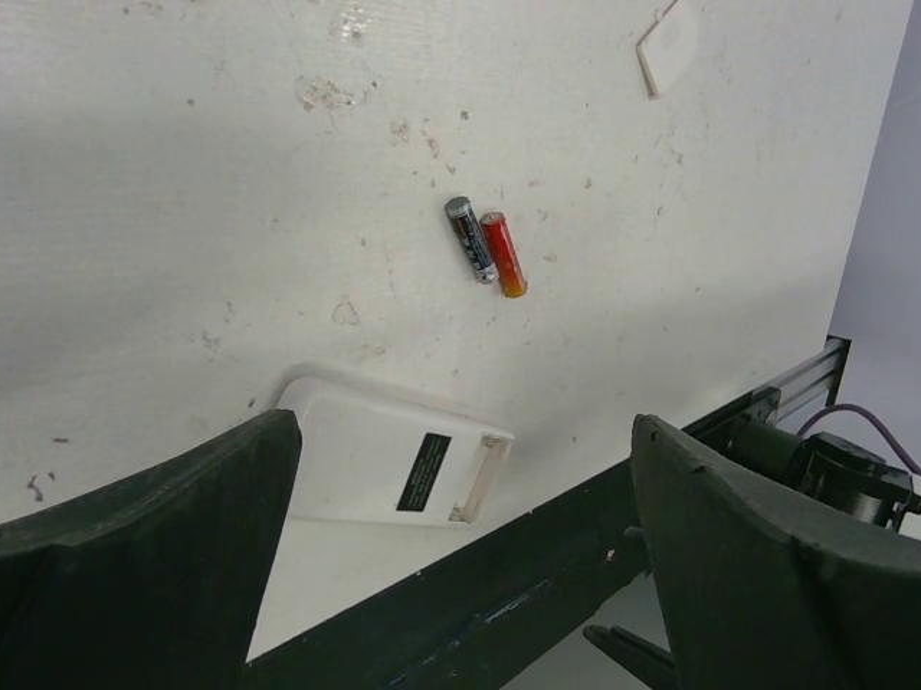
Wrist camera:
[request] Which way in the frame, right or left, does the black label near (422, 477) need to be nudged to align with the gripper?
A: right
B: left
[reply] A
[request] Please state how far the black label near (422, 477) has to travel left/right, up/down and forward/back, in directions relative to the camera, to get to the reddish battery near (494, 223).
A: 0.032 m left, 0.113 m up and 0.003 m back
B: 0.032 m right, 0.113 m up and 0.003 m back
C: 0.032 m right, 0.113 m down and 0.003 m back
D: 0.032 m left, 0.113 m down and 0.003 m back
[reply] B
